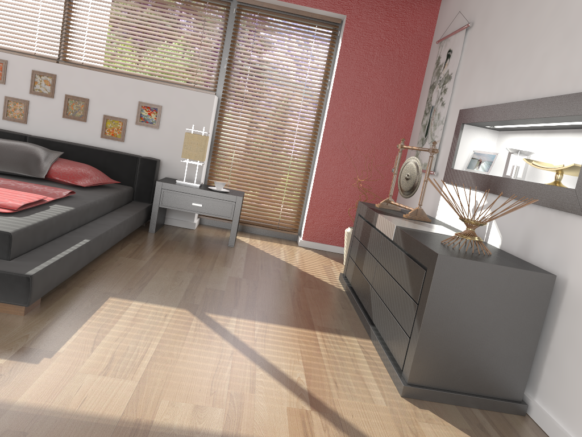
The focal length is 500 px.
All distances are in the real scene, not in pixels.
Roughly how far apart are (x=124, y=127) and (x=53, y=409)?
3.23 meters

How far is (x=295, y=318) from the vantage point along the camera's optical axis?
274 cm

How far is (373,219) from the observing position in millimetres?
3143

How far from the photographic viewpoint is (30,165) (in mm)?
3616

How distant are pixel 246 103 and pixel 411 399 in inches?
130

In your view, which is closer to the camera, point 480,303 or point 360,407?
point 360,407

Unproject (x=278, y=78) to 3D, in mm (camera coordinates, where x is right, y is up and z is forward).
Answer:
(-113, 1289, 4656)

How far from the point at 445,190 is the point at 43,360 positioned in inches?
107

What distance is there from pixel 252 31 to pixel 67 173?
6.93 feet

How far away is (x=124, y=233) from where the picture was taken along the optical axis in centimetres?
350

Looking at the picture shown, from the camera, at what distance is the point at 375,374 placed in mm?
2225

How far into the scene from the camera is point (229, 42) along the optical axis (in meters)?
4.61

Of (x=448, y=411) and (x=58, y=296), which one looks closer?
(x=448, y=411)

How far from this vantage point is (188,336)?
2247mm

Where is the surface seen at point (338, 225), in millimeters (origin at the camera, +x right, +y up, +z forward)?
(444, -66, 4717)

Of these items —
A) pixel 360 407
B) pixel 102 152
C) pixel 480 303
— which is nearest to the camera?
pixel 360 407

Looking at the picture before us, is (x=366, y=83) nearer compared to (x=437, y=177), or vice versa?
(x=437, y=177)

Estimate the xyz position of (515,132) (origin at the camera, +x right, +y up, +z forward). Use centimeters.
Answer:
(143, 55, 322)

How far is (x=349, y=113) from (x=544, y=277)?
9.30 ft

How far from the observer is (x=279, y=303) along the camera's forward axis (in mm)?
2942

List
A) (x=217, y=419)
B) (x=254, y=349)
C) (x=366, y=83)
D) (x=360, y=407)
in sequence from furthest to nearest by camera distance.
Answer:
(x=366, y=83) → (x=254, y=349) → (x=360, y=407) → (x=217, y=419)

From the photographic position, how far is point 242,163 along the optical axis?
15.8ft

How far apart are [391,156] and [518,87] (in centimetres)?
191
